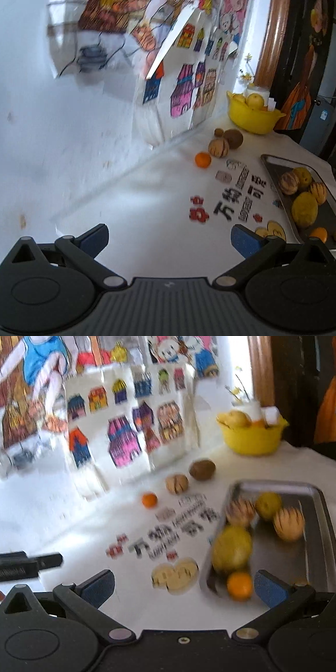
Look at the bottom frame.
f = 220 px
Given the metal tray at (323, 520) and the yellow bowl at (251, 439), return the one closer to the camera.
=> The metal tray.
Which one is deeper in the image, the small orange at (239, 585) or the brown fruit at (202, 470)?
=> The brown fruit.
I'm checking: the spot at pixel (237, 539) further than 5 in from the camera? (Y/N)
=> Y.
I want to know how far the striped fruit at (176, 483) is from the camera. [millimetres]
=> Approx. 475 mm.
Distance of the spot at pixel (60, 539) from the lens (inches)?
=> Approx. 16.6 in.
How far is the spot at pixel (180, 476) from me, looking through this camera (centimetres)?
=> Approx. 48.1 cm.
